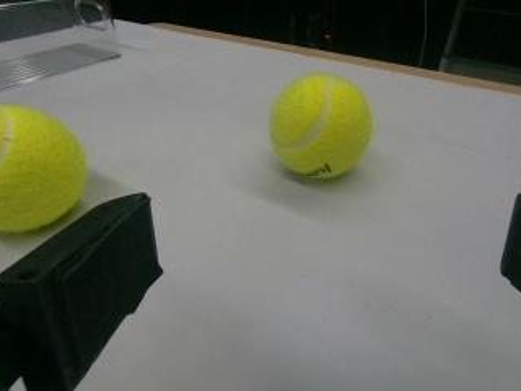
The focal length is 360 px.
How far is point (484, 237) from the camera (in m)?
0.203
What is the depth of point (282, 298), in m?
0.166
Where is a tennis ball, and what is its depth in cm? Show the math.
Pixel: (20, 165)
Edge pixels: (20, 106), (20, 230)
Size in pixels = 230 − 106 = 124 px
Physical size ≈ 6.2 cm
Depth = focal length × physical size ÷ size in pixels = 360 × 6.2 ÷ 124 = 18.0 cm
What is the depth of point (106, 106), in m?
0.326
